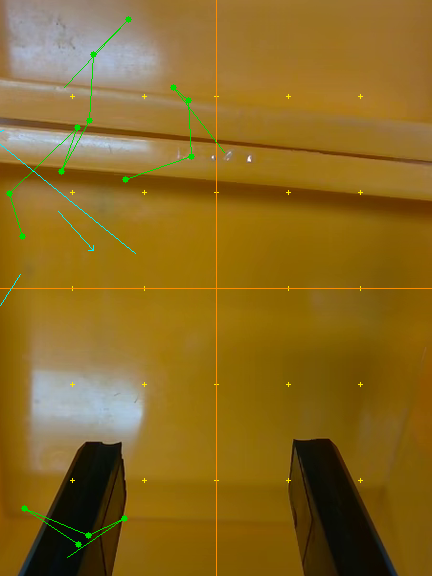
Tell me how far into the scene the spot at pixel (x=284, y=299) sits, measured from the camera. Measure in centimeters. 24.6 centimeters.
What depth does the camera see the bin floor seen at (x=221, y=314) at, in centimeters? 24.8 centimeters.
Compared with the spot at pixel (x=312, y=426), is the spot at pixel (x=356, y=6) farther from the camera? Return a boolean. False
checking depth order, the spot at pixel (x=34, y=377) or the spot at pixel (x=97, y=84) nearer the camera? The spot at pixel (x=97, y=84).
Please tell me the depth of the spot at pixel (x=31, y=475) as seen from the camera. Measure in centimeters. 28.7 centimeters.
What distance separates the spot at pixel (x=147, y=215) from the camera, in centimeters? 22.5 centimeters.
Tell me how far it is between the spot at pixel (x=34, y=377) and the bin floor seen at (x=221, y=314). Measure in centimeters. 13.6 centimeters.
